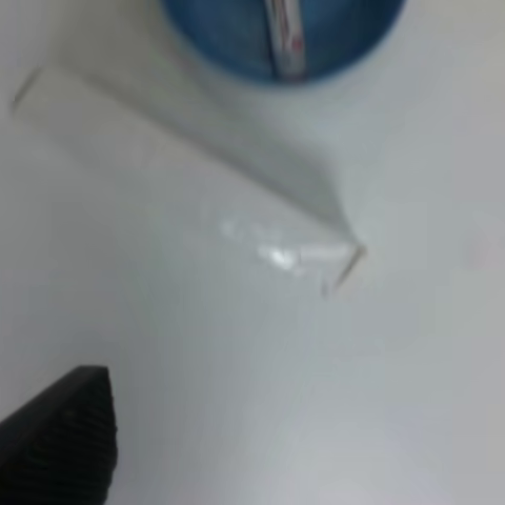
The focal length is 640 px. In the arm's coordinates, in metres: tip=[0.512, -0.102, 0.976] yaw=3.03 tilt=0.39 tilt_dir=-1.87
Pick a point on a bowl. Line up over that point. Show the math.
Bowl: pixel (227, 31)
Where the gripper would land: (276, 301)
Error right in the image ≈ -0.027 m
Error up in the image ≈ 0.140 m
Image right, in the arm's axes = (cos(yaw), sin(yaw)) = (cos(3.03), sin(3.03)) = (-0.994, 0.111)
Image up, in the arm's axes = (-sin(yaw), cos(yaw)) = (-0.111, -0.994)
Move = error right · image right + error up · image up = -0.027 · (-0.994, 0.111) + 0.140 · (-0.111, -0.994) = (0.011, -0.142) m
Target = tip + move = (0.512, -0.102) + (0.011, -0.142) = (0.523, -0.244) m
Length of the move = √(0.011² + (-0.142)²) = 0.142 m
Lined up already (within 0.02 m)? 0.142 ≥ 0.02, so no
